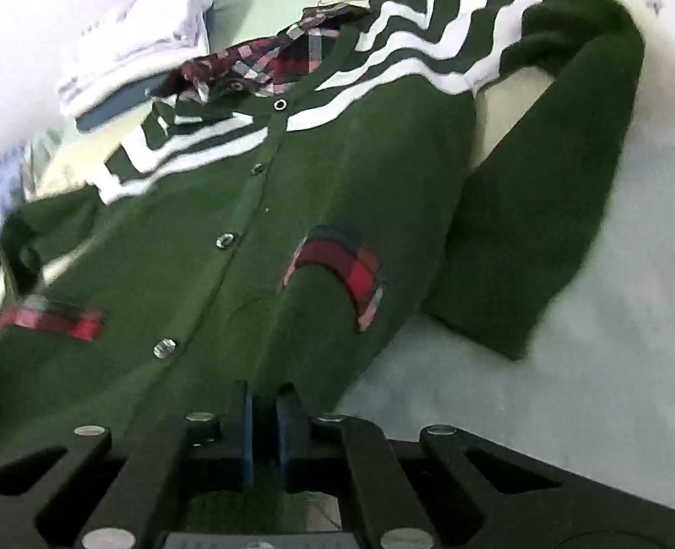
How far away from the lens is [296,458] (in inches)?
3.48

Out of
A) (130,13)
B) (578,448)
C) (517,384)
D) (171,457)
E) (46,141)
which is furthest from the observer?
(46,141)

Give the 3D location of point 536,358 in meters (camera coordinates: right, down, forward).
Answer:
(0.105, 0.043, 0.248)

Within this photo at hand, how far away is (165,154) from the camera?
48.8 cm

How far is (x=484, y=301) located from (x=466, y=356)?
1.27 inches

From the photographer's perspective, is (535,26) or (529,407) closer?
(529,407)

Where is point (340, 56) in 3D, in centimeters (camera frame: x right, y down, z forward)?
(0.7, -20.3, 44.3)

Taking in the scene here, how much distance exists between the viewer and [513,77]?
1.176 feet

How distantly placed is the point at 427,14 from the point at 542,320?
32.0 centimetres

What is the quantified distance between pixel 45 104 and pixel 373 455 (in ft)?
3.394

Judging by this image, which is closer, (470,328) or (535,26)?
(470,328)

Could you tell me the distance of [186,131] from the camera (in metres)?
0.489

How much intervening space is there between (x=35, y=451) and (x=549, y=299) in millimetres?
252

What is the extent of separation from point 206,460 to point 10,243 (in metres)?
0.536

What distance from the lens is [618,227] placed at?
0.264 m

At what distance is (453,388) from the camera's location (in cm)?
25.9

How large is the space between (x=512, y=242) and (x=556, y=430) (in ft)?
0.365

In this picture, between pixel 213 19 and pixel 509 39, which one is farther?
pixel 213 19

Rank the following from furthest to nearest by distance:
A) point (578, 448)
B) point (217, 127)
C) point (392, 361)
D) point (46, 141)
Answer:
point (46, 141), point (217, 127), point (392, 361), point (578, 448)

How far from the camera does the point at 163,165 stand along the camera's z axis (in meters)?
0.477

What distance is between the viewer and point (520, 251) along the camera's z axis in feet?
0.915

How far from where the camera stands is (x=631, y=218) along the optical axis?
26.2 centimetres

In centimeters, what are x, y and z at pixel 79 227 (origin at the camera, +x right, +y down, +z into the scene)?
(-26.9, -5.0, 47.9)
